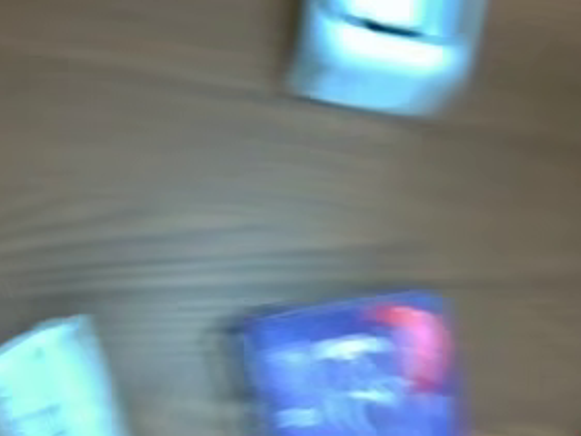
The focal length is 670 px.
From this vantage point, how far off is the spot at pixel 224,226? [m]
0.441 m

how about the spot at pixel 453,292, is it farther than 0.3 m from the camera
Yes

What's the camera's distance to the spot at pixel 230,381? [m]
0.418 m

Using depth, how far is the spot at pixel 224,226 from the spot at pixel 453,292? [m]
0.168 m

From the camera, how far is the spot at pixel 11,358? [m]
0.367 m

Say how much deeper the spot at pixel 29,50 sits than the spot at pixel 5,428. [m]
0.074 m

